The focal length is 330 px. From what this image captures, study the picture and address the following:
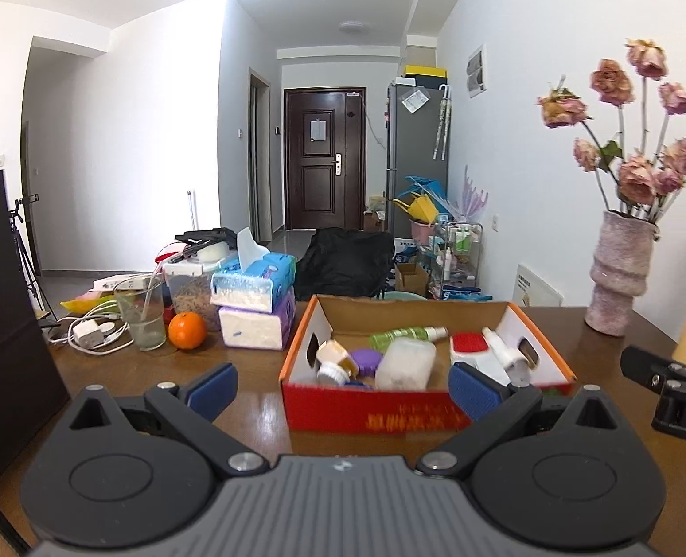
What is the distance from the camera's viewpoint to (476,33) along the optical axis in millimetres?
1720

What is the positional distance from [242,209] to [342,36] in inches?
99.62

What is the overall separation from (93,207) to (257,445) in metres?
3.461

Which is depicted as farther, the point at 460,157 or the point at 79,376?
the point at 460,157

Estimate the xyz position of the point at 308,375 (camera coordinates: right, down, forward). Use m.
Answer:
(-0.041, 0.114, 0.375)

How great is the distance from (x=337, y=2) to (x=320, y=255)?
262.0 cm

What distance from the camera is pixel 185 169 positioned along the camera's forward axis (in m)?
2.474

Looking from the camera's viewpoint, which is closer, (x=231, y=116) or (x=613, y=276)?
(x=613, y=276)

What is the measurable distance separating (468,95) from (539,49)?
1129 mm

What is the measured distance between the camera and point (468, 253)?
191.7cm

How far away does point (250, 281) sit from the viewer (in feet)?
1.512

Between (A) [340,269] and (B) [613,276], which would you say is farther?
(A) [340,269]

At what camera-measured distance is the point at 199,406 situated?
0.099 meters

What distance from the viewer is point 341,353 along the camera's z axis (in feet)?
1.318

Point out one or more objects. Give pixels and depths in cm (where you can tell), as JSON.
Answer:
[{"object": "cloudy white tub", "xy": [404, 360], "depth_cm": 40.0}, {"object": "red brush", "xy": [469, 344], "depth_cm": 40.7}, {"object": "cardboard box", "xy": [372, 415], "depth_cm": 31.5}, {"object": "orange", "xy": [186, 329], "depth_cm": 46.5}, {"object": "green spray bottle", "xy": [404, 333], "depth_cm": 48.1}, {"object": "glass", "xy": [142, 310]}]

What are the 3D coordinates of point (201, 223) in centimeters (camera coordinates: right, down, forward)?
(-120.4, -46.8, 263.2)

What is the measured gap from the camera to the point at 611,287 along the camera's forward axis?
476 millimetres

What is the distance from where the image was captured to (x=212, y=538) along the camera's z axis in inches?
1.42
